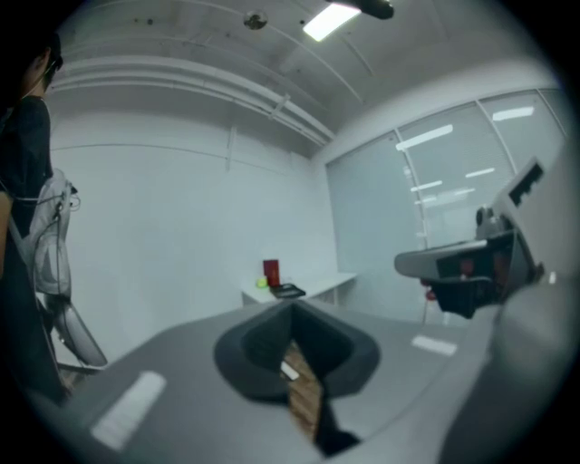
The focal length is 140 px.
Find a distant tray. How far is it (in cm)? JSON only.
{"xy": [288, 291], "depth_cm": 104.0}
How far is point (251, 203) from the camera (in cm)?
142.6
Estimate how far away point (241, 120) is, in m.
1.472
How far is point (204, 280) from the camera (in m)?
1.036
